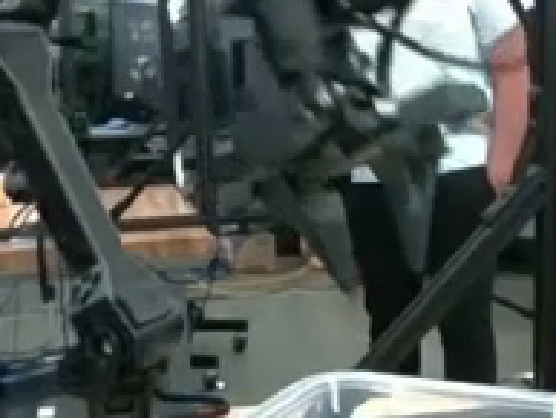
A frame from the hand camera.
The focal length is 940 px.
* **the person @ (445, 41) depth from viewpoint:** 61.9 centimeters
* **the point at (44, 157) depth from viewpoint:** 73.0 centimeters
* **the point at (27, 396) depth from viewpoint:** 306.5 centimeters
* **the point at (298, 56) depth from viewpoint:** 61.1 centimeters
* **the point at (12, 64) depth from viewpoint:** 72.3 centimeters
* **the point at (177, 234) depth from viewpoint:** 221.9 centimeters
